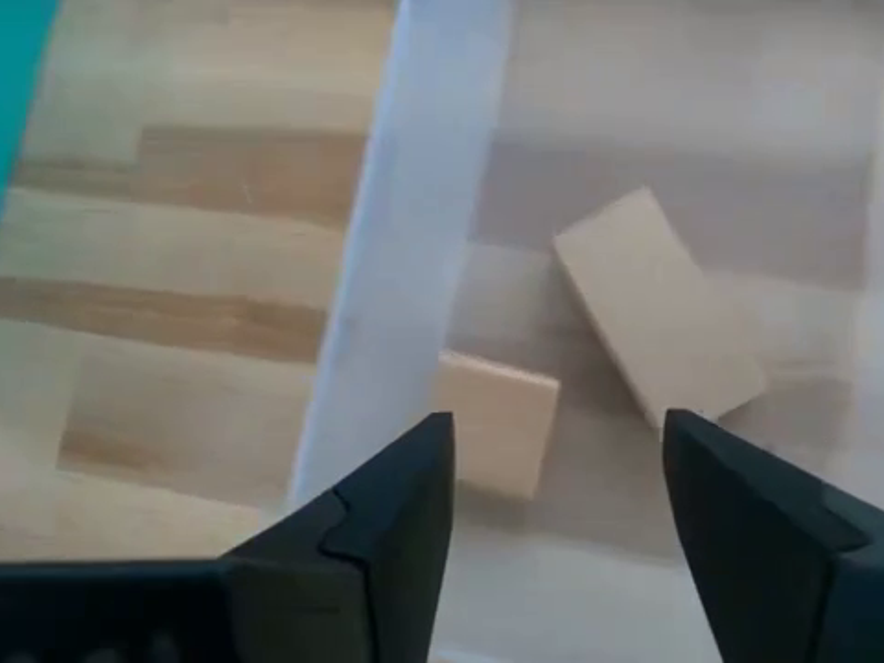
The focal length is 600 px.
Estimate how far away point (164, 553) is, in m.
0.18
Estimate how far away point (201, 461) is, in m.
0.19
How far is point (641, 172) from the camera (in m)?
0.18
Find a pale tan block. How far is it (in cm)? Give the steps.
Pixel: (678, 337)
Endpoints: (605, 209), (724, 412)
Apparent span = √((724 - 605)² + (412 - 209)²) = 235 px
Actual span ≈ 6.2 cm
Depth = focal length × actual span / apparent span = 600 × 6.2 / 235 = 15.8 cm
